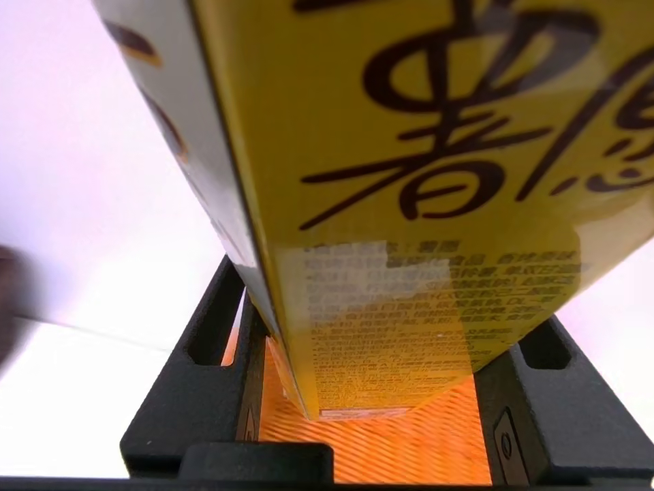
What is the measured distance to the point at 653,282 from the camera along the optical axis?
1.010 ft

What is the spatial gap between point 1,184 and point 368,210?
444mm

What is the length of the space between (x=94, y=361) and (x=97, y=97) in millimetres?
280

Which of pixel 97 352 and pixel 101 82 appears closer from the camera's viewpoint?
pixel 101 82

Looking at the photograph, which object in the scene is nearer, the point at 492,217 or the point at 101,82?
the point at 492,217

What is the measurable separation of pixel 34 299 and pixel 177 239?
22.5cm

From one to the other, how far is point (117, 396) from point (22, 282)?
0.164 m

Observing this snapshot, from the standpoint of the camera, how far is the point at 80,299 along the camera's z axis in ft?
1.500

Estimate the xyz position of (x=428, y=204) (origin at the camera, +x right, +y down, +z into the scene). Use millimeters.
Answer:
(11, -4, 48)

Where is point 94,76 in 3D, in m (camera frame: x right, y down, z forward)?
(-0.159, -0.116, 0.300)

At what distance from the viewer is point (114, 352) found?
0.466 metres

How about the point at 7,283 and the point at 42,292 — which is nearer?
the point at 7,283

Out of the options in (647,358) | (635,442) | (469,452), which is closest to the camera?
(635,442)

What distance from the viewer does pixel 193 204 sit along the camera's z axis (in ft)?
1.151

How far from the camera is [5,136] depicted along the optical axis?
347 millimetres

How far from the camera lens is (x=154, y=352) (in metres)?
0.471

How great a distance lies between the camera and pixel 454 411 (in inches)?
15.06

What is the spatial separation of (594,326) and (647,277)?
5.5cm

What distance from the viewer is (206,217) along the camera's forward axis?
1.167ft

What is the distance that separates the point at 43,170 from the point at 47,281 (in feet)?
0.480

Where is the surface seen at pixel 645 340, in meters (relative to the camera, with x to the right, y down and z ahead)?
(0.243, 0.073, 0.337)

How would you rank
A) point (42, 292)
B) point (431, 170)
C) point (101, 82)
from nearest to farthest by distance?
point (431, 170) → point (101, 82) → point (42, 292)

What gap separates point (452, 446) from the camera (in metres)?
0.384
